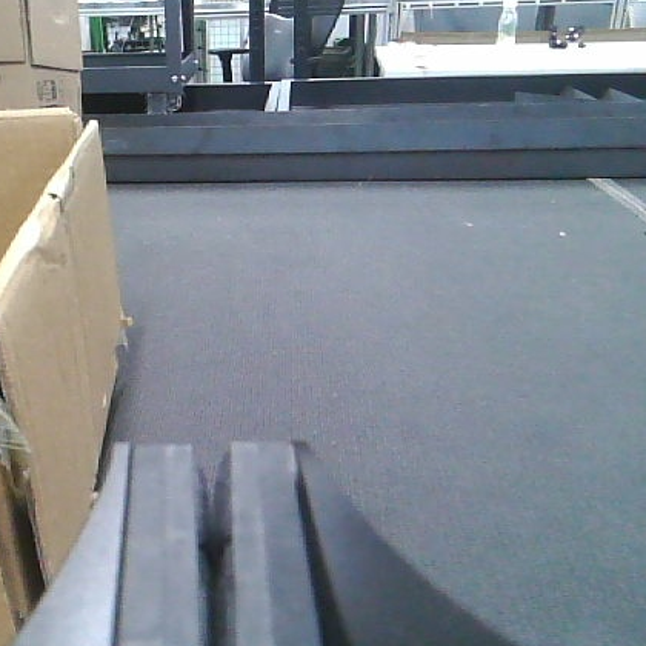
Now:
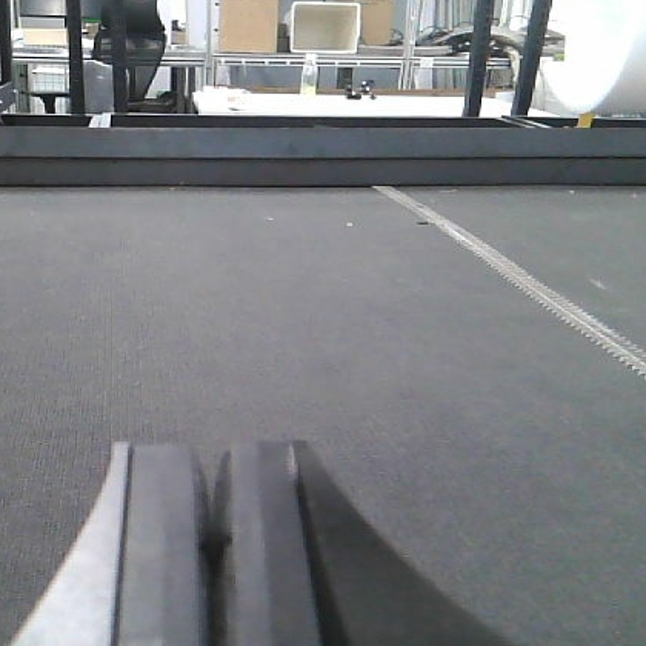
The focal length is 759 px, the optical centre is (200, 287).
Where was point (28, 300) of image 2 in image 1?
[220, 329]
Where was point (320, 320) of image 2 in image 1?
[532, 369]
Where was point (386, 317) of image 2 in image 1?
[611, 369]
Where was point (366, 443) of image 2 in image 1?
[593, 546]
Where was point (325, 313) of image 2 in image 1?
[537, 359]
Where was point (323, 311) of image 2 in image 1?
[535, 356]
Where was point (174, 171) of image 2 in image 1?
[362, 163]
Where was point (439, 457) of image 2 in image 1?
out of view
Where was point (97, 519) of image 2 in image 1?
on the gripper
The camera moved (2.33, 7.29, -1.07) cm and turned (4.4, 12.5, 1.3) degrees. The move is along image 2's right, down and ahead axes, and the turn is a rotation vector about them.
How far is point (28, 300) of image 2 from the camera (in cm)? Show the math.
Match in image 1: (220, 329)
Lens distortion: small
Without the rotation = (220, 329) rotated by (-4.4, -12.5, -1.3) degrees = (54, 391)
Shift in y = 391 - 300 = 91 px
Pixels from centre = 391 - 287 = 104 px
Depth = (focal length * move down - pixels from centre * move ahead) / shift = (759 * 7.29 - 104 * (-1.07)) / 91 = (5533.11 - (-111.28)) / 91 = 5644.39 / 91 = 62.0 cm
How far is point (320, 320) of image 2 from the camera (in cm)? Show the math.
Match in image 1: (532, 369)
Lens distortion: small
Without the rotation = (532, 369) rotated by (-4.4, -12.5, -1.3) degrees = (354, 416)
Shift in y = 416 - 320 = 96 px
Pixels from centre = 416 - 287 = 129 px
Depth = (focal length * move down - pixels from centre * move ahead) / shift = (759 * 7.29 - 129 * (-1.07)) / 96 = (5533.11 - (-138.03)) / 96 = 5671.14 / 96 = 59.1 cm
